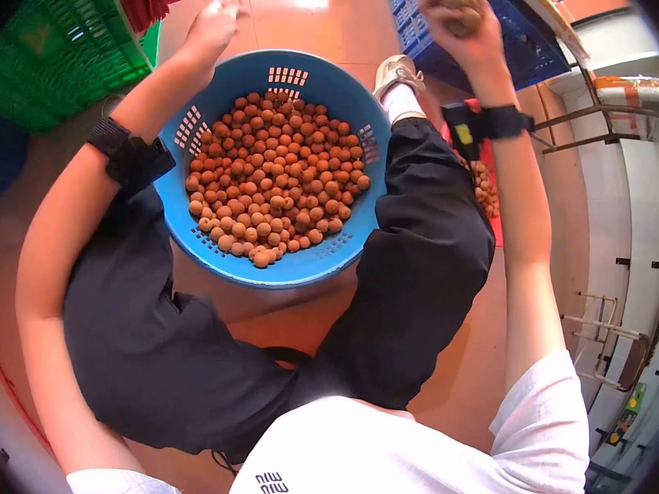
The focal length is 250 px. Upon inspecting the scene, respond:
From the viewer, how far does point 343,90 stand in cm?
36.9

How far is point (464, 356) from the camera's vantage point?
620 mm

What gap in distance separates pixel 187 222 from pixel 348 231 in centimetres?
25.4

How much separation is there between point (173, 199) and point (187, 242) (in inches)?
2.67

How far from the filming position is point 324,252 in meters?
0.400

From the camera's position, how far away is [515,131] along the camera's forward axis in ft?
0.628

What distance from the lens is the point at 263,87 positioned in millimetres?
376

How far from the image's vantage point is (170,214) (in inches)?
11.49

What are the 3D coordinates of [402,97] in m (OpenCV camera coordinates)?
(0.139, -0.282, 0.404)

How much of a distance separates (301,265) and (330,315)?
14.6 cm

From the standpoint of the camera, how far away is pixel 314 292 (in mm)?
466

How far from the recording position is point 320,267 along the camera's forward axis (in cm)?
36.8

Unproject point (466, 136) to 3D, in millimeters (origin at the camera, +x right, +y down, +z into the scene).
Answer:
(148, -119, 226)

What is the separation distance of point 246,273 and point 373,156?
29.1 centimetres

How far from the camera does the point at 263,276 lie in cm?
34.3

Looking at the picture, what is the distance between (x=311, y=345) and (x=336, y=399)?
216 millimetres

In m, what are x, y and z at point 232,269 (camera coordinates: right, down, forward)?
(-0.135, 0.032, 0.336)
